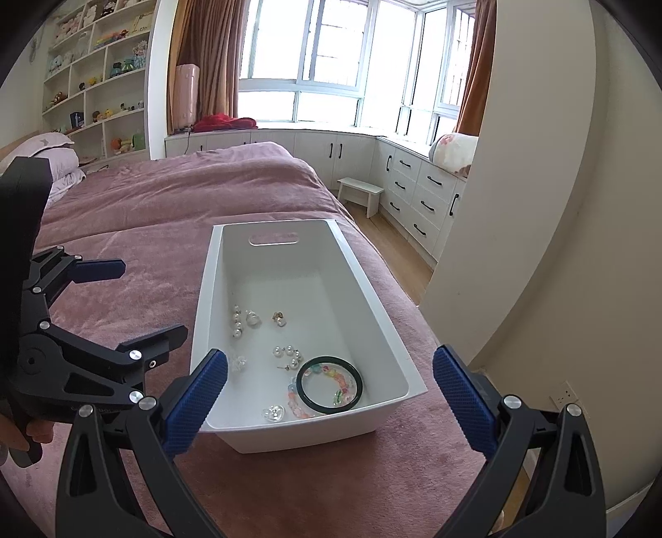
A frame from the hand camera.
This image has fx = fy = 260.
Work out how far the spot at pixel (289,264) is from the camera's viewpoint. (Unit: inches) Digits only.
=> 16.3
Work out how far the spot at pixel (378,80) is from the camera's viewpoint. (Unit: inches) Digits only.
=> 82.8
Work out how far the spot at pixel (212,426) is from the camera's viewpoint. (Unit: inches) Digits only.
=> 5.7
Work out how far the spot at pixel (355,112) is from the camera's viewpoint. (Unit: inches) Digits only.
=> 91.4
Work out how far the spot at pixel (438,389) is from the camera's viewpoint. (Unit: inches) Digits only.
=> 10.9
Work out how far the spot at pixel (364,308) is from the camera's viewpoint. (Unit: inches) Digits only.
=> 10.3
